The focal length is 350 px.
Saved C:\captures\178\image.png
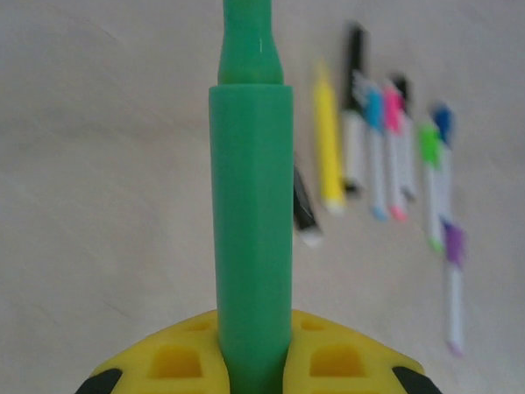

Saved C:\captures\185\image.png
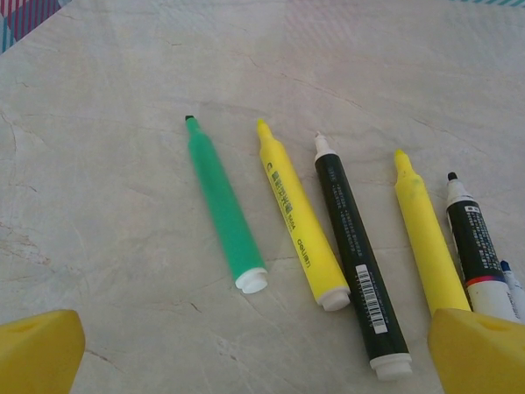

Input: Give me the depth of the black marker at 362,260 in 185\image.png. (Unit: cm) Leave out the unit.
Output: 15.3
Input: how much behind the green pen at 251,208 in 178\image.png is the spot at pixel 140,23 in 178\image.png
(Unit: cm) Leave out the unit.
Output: 18.3
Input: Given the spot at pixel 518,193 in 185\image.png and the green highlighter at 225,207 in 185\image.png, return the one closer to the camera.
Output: green highlighter at 225,207 in 185\image.png
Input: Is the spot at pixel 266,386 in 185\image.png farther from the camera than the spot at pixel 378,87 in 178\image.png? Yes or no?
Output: No.
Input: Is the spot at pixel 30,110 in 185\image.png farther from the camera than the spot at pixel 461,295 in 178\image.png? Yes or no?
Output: No.
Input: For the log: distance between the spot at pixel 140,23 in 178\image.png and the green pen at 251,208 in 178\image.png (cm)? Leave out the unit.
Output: 23.8
